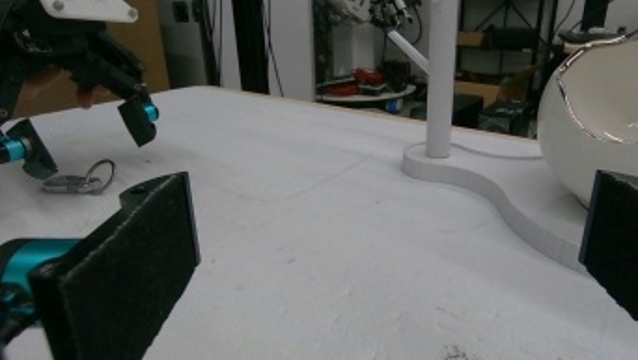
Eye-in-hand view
farther-by point (x=347, y=245) vs point (x=588, y=332) (m) = 0.074
point (x=310, y=75) z distance from camera (m) = 2.745
point (x=344, y=0) depth estimate (m) = 2.727
Distance (point (x=480, y=355), point (x=310, y=75)) (m) = 2.702
nearer item, point (x=480, y=355) vs point (x=40, y=47) = point (x=480, y=355)
camera range to point (x=364, y=60) (m) = 3.140
